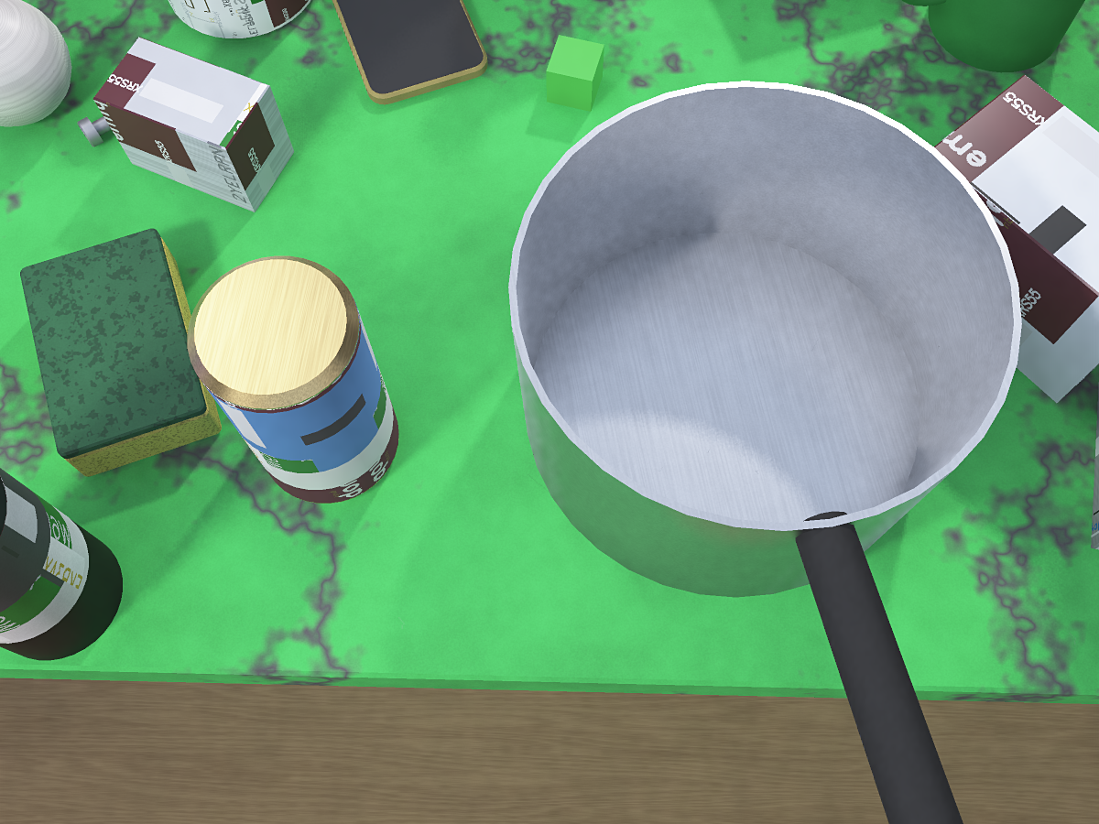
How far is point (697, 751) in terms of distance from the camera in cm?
112.2

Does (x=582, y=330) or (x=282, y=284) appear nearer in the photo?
(x=282, y=284)

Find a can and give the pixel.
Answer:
(296, 376)

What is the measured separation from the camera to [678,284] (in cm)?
55.9

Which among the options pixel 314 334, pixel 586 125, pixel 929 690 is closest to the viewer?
pixel 314 334

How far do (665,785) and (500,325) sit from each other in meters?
0.71

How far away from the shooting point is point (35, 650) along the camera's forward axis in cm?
47.2

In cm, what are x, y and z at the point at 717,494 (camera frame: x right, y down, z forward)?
(7.9, 3.9, 51.5)

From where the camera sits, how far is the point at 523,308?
46.8 centimetres

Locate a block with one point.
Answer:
[574,72]

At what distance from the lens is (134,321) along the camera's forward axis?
523 mm

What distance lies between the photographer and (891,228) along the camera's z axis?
50.6 cm

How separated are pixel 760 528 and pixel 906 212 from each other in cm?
18.3

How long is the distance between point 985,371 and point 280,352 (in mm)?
280

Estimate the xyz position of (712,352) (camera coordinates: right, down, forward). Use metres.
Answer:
(0.081, -0.029, 0.544)

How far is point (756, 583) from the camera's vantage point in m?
0.47

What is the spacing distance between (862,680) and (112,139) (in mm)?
480

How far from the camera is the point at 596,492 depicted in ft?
1.42

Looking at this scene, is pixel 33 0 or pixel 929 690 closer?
pixel 929 690
